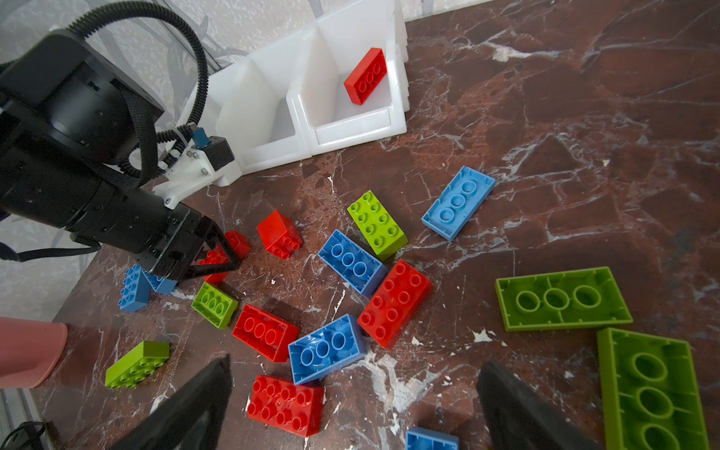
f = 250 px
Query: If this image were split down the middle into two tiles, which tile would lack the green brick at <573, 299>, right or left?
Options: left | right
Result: left
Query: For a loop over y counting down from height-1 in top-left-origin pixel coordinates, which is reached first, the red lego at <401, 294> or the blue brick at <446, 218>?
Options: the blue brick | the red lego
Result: the red lego
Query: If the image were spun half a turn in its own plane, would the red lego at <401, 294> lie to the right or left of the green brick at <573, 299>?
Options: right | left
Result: right
